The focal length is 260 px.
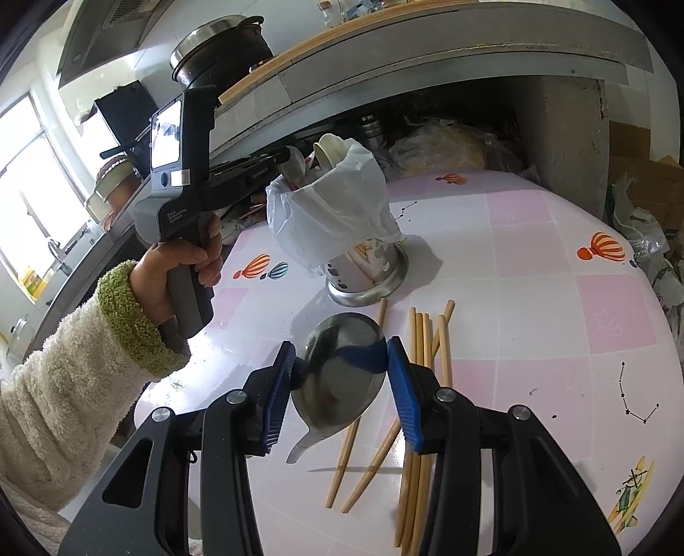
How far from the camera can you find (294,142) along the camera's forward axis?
0.819m

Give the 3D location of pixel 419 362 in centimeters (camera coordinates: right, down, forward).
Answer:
(7.5, 7.6, 23.1)

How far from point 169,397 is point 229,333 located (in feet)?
0.554

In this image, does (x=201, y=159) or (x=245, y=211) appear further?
(x=245, y=211)

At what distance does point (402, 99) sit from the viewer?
659mm

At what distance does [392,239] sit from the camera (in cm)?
29.0

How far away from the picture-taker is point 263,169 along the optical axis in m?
0.198

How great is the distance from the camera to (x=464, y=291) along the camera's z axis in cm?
27.3

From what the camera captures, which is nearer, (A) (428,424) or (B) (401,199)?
(A) (428,424)

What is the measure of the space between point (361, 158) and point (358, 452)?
0.904ft

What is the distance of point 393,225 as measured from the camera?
289 mm

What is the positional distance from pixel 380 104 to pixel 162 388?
0.944m

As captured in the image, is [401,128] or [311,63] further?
[401,128]

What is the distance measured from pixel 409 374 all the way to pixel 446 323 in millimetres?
184

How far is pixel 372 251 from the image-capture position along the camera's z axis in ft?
0.961

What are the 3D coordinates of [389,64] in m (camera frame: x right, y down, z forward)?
(0.065, -0.282, 0.249)

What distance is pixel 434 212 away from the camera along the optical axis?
1.270 ft

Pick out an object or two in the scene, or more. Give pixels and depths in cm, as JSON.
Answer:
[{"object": "pink balloon cloth", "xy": [535, 308], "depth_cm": 21.5}, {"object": "metal utensil holder", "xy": [372, 274], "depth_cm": 31.1}]
